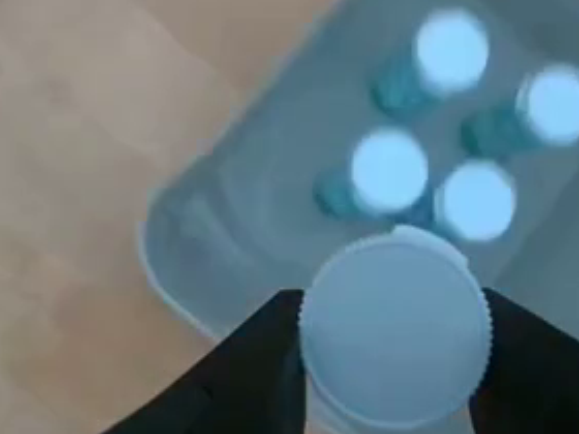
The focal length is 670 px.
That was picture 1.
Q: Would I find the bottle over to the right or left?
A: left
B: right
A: B
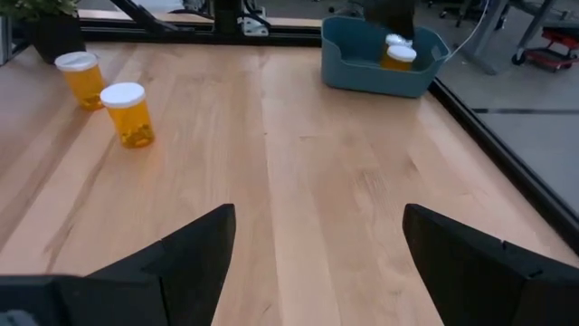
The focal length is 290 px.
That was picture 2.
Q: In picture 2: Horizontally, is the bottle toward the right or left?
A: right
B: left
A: A
